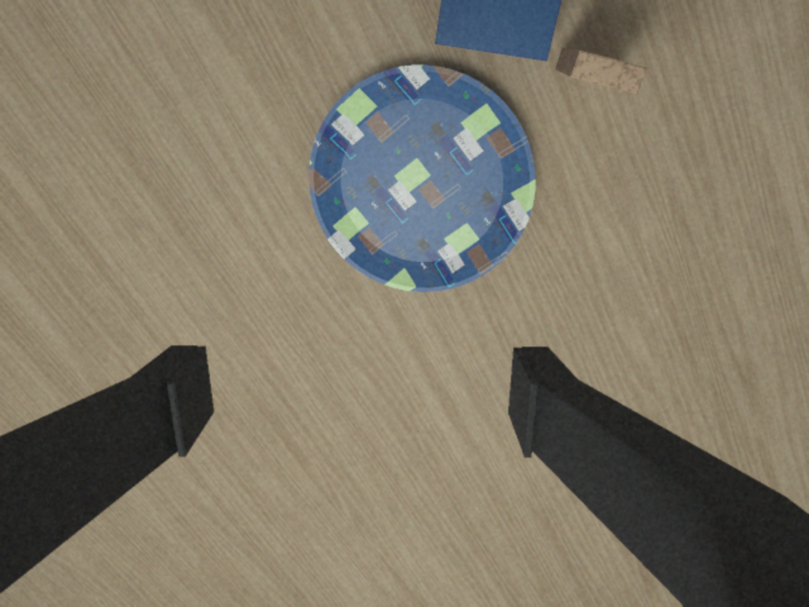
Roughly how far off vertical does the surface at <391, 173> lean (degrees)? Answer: 90°
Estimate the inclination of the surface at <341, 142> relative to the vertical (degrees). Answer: 63°
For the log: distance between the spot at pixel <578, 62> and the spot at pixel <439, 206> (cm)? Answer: 13 centimeters
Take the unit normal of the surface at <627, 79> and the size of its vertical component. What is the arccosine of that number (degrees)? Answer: 0°
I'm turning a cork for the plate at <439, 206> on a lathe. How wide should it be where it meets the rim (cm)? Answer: 14 centimeters
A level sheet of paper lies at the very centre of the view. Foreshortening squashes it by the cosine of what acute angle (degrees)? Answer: 28°
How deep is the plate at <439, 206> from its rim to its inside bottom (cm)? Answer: 1 centimeter
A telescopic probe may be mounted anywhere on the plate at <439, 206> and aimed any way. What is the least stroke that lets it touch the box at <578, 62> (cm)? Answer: 3 centimeters
